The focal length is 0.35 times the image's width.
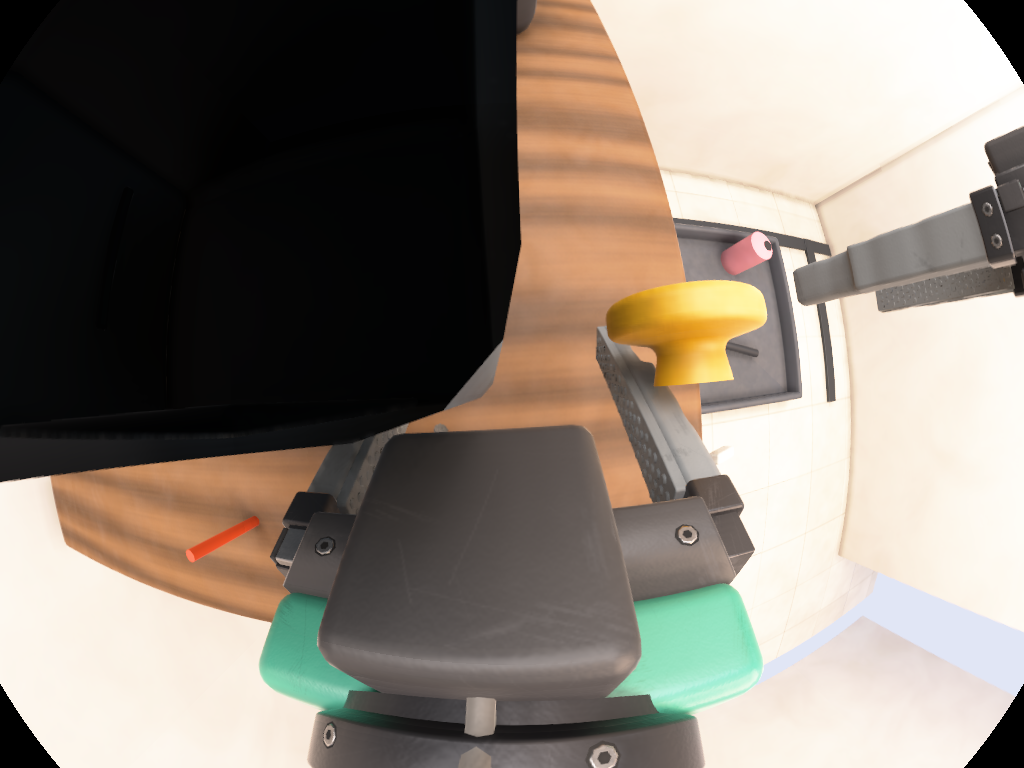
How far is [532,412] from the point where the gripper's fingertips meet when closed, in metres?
0.056

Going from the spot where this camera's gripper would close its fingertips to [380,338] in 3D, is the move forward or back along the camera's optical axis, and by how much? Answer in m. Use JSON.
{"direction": "back", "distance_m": 0.054}

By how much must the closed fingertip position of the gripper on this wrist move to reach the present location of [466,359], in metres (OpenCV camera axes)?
(-0.014, 0.009, -0.053)

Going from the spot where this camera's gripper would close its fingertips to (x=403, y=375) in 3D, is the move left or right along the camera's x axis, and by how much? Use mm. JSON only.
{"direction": "left", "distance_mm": 35}

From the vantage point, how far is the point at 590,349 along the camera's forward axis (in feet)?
0.700

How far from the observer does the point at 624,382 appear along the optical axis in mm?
121

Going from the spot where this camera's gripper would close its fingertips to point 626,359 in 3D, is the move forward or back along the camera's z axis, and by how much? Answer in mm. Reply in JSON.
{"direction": "back", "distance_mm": 37}

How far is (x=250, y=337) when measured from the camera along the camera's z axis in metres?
0.110

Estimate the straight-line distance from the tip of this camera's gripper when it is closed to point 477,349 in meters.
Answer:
0.055

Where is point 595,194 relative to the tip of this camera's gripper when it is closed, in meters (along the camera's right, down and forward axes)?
(0.058, -0.113, 0.049)

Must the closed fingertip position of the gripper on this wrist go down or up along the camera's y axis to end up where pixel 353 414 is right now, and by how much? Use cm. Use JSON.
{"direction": "down", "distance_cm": 2.2}

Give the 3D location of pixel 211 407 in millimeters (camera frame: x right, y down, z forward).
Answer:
(-28, 2, 25)

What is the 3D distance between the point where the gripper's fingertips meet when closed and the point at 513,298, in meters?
0.056

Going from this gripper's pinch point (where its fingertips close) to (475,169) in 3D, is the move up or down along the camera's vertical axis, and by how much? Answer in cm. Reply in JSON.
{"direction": "up", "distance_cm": 6.0}

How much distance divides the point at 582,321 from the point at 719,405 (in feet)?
3.497

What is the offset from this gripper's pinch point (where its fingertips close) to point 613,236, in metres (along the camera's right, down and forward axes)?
(0.068, -0.081, 0.049)

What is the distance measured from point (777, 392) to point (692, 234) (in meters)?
0.701

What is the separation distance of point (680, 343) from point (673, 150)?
1.364 m

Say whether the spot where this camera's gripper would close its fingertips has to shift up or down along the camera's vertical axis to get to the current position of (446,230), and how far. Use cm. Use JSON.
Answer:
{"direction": "up", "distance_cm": 3.6}

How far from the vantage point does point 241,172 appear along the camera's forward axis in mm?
107
